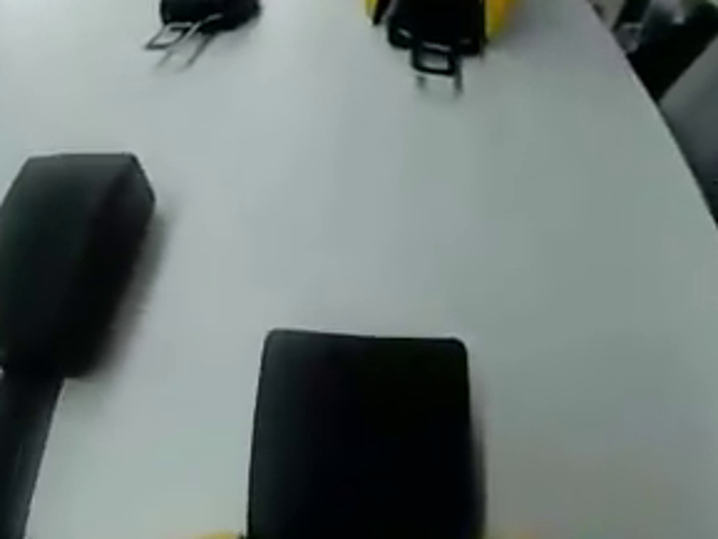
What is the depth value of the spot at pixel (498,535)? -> about 124 millimeters
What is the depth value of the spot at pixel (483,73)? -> about 253 millimeters
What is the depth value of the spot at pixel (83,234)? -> about 146 millimeters
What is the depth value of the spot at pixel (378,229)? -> about 185 millimeters
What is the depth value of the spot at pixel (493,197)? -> about 197 millimeters
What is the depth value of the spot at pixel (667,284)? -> about 177 millimeters
